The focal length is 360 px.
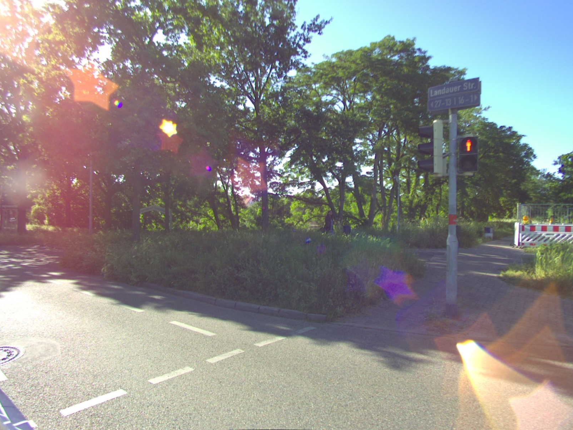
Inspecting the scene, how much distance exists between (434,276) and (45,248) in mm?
18551

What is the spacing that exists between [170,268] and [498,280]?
24.0 feet

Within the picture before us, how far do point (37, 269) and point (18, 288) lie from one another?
3647mm

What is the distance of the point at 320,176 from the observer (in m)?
25.7

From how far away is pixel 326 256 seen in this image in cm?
633

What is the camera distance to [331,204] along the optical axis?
28.3m

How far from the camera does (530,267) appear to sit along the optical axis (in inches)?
343

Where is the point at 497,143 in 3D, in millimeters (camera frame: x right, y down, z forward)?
(16181, -5360, 27915)

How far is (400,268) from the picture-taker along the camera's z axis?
25.3 ft

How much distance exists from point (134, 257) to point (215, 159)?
151 inches

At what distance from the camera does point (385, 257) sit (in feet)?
25.8

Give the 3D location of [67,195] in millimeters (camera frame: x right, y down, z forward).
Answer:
(-24339, -2085, 38837)

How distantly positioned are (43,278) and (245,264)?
5.70 meters

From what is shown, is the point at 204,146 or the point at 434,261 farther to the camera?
the point at 204,146

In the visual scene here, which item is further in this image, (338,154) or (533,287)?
(338,154)

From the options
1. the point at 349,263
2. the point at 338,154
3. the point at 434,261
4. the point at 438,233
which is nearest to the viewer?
the point at 349,263

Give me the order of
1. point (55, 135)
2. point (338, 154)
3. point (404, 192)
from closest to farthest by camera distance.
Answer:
point (55, 135) → point (338, 154) → point (404, 192)

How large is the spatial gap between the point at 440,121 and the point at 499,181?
26.9 meters

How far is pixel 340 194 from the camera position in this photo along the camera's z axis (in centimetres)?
2788

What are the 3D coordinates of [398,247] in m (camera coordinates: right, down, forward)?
(2.54, 0.72, 8.22)

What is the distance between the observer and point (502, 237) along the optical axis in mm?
21968

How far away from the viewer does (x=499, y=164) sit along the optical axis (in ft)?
100

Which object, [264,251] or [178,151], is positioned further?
[178,151]
